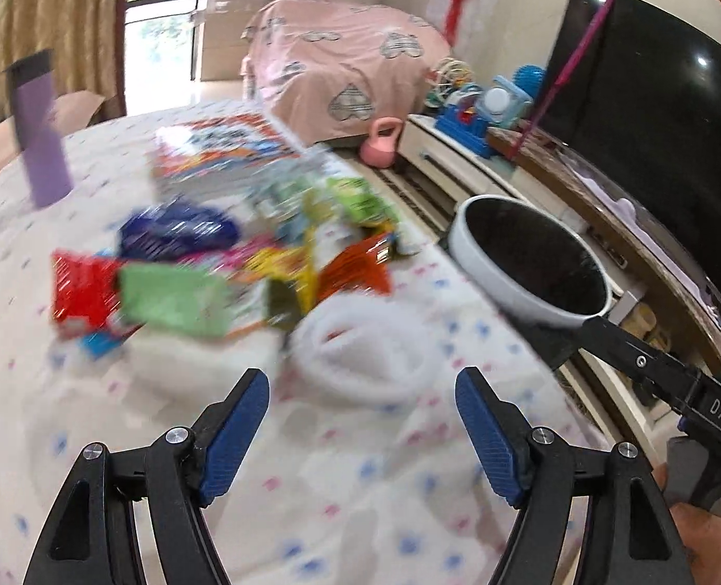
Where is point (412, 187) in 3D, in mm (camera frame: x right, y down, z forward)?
(245, -495, 1451)

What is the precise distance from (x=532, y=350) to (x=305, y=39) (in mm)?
1682

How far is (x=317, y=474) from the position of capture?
15.4 cm

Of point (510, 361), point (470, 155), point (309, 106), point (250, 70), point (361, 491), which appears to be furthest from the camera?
point (250, 70)

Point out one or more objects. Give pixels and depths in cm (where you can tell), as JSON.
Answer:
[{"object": "spotted tablecloth", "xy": [323, 493], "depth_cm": 14.7}, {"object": "picture book", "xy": [219, 150], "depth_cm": 31.9}, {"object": "purple bottle", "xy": [39, 130]}, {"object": "pink kettlebell", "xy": [383, 145], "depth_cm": 143.9}, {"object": "white-rimmed trash bin", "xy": [531, 265], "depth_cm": 40.1}]

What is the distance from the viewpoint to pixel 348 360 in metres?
0.157

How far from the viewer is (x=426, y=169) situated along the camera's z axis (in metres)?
1.303

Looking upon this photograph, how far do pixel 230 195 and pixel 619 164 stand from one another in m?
1.124

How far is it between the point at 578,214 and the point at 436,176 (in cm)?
63.2

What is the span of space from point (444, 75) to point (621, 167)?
2.877ft

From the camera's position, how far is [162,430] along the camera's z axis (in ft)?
0.486

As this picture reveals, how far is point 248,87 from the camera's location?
2.006 m

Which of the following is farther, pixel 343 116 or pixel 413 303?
pixel 343 116

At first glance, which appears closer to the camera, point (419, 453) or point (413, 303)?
point (419, 453)

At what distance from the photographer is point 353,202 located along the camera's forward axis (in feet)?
0.993

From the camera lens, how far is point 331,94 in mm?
1207

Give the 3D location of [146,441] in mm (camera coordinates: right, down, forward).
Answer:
(-123, 87, 140)

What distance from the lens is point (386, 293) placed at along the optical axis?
216 mm
